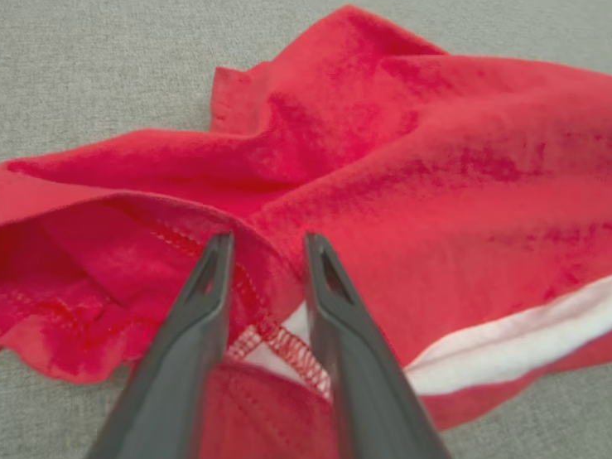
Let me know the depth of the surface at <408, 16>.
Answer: 10.8 in
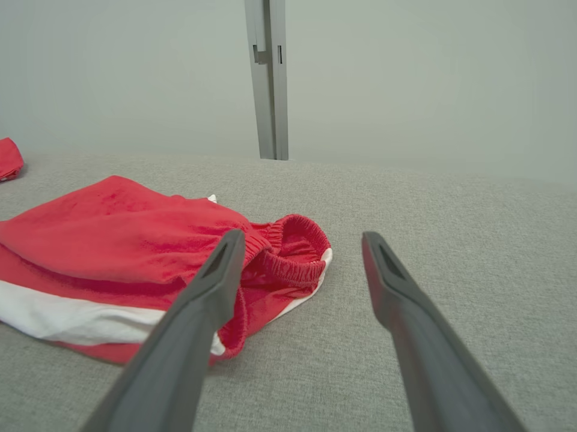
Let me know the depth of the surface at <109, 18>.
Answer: 25.9 in
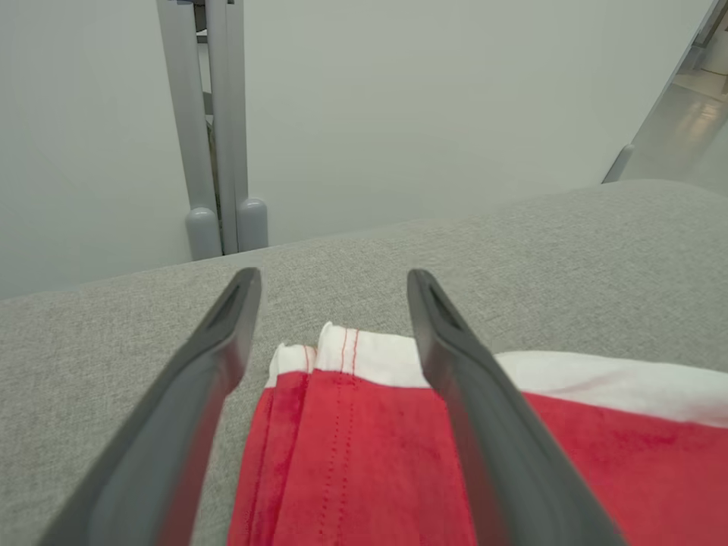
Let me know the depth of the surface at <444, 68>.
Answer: 20.4 in
